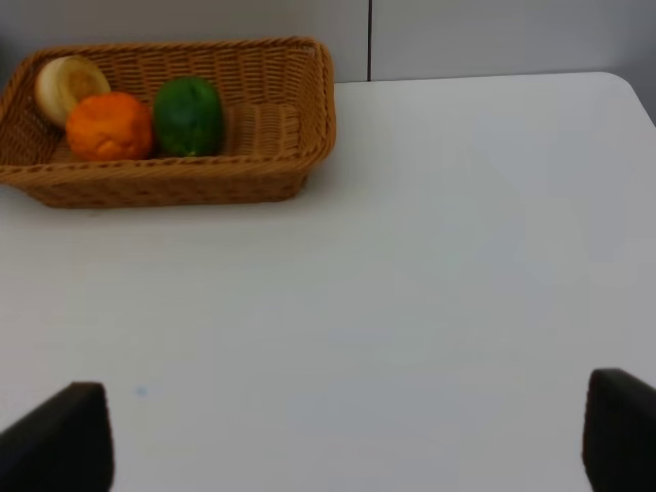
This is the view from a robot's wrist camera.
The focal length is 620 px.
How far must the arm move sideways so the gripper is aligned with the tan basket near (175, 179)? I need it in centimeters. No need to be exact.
left: 12 cm
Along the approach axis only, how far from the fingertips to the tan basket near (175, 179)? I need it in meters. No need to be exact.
0.39 m
